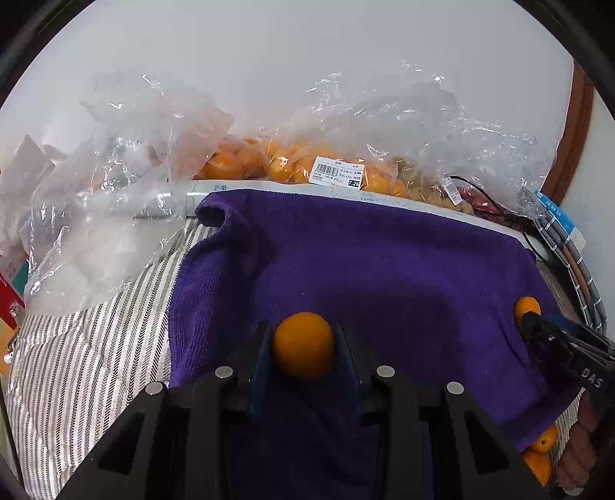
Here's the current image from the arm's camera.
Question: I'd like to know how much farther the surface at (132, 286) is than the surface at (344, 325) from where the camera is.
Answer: By about 3.8 centimetres.

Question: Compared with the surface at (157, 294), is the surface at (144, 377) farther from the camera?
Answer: Nope.

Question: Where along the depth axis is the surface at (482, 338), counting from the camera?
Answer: Depth: 14.4 centimetres.

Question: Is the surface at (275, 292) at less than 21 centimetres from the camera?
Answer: Yep.

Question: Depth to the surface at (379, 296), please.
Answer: Estimated at 16.2 centimetres.

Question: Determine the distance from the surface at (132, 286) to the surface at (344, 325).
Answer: 15.6 centimetres

